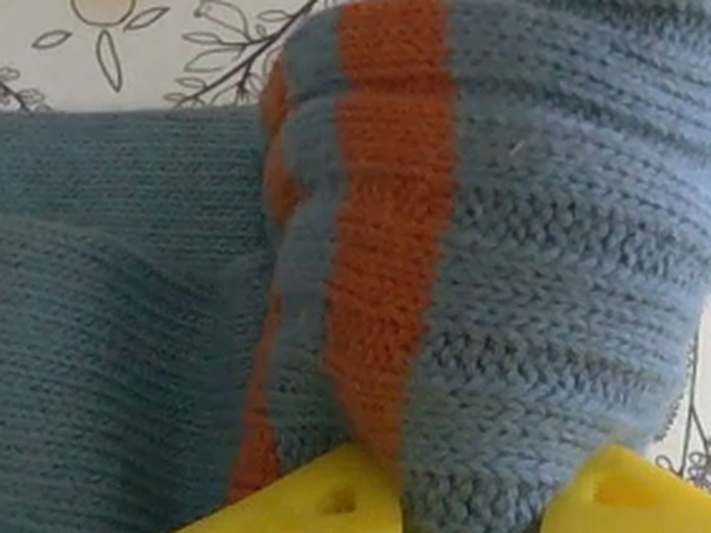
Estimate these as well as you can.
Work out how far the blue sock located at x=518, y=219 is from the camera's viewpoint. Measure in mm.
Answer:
The distance from the camera to the blue sock located at x=518, y=219 is 76 mm.
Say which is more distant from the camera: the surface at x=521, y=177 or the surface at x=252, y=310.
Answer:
When the surface at x=521, y=177 and the surface at x=252, y=310 are compared by camera distance, the farther is the surface at x=252, y=310.
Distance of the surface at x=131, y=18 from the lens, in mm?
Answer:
Looking through the camera, the surface at x=131, y=18 is about 138 mm away.
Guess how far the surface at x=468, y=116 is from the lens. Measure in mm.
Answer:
Looking through the camera, the surface at x=468, y=116 is about 78 mm away.
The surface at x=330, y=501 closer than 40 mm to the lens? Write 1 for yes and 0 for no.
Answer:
0
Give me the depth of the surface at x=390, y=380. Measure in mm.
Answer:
The surface at x=390, y=380 sits 79 mm from the camera.
